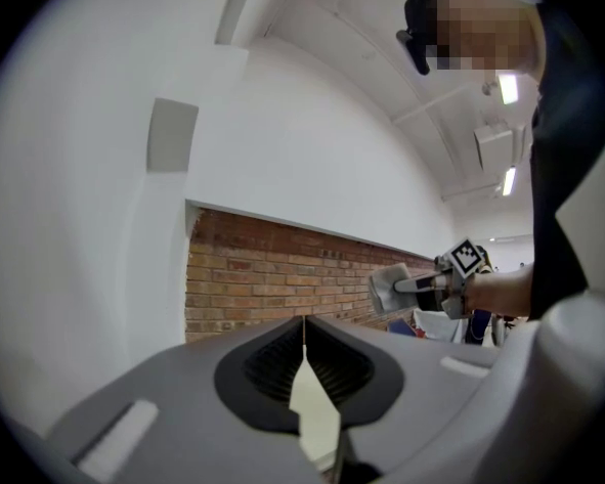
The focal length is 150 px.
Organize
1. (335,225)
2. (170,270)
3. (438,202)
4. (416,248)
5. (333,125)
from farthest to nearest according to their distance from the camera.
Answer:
1. (438,202)
2. (416,248)
3. (333,125)
4. (335,225)
5. (170,270)

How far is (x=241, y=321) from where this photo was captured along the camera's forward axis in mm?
652

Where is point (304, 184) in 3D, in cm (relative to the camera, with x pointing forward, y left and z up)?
(72.4, -1.1, 27.9)

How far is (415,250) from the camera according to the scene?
1.39 m

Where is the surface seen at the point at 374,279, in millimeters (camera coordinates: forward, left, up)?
(327, -163, -85)

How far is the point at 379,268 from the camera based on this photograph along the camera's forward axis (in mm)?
1245

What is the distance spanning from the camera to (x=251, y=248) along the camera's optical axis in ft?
2.35

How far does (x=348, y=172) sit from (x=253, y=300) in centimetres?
92.2

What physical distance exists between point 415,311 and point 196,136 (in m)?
2.50

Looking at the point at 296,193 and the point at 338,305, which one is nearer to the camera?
the point at 296,193

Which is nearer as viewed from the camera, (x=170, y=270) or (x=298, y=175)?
(x=170, y=270)

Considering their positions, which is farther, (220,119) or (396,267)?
(220,119)

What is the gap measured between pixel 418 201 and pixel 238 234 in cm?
197.3

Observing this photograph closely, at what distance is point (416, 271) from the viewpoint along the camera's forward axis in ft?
5.61

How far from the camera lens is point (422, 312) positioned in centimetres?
150.4

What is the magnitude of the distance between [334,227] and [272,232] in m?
0.32

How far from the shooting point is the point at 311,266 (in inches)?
34.90

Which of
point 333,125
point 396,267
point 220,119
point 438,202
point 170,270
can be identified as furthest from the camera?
point 438,202

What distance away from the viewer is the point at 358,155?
3.277 feet

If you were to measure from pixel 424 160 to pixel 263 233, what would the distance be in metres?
3.02

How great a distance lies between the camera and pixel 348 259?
105.0cm

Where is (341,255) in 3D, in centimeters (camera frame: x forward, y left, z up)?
(101.8, -26.2, -8.9)

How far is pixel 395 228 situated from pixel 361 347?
4.416 ft
